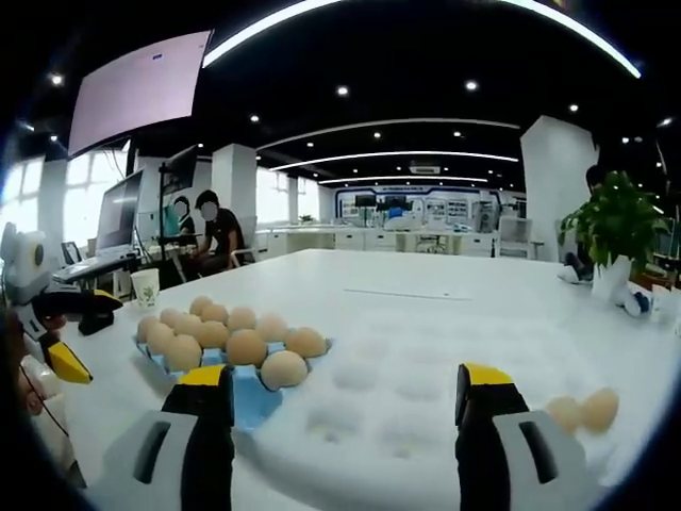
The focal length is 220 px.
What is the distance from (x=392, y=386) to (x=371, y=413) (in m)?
0.03

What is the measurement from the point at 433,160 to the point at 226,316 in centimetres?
605.2

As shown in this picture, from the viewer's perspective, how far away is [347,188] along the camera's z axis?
5666mm

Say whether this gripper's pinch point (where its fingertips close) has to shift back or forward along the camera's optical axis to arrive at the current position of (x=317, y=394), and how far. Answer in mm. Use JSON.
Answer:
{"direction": "forward", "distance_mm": 21}

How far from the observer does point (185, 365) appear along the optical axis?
5.97 inches

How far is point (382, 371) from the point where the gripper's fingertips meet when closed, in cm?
6.9

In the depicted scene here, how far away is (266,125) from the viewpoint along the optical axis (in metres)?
3.43

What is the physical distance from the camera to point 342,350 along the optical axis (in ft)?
0.70

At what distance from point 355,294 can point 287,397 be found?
1.140 feet

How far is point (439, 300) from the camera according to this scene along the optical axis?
0.42 metres

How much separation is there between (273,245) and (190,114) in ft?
9.73

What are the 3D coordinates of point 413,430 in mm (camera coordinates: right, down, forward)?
(45, 108, 111)

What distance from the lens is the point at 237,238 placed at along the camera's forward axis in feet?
6.52

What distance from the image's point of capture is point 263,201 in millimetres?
5298

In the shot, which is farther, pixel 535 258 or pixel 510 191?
pixel 510 191

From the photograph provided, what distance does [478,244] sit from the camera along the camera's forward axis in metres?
2.31

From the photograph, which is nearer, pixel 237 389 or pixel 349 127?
pixel 237 389

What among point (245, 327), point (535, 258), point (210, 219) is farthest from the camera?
point (535, 258)

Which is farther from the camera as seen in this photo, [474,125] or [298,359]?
[474,125]

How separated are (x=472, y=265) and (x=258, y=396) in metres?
0.81

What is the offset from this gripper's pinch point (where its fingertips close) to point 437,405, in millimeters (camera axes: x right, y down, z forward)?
(58, 48, 4)

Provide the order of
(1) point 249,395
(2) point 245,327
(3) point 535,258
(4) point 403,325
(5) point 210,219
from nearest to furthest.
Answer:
(1) point 249,395 < (2) point 245,327 < (4) point 403,325 < (5) point 210,219 < (3) point 535,258

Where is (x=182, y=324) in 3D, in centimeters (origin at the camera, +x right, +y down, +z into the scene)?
(-18.9, 7.0, 20.7)

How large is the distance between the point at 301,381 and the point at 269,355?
0.05 metres

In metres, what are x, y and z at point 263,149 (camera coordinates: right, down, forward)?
(-1.919, -2.723, 4.608)

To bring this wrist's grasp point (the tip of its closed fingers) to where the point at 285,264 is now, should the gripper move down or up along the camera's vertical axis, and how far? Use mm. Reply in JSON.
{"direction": "up", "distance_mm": 54}

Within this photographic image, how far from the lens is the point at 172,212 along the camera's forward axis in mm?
1373
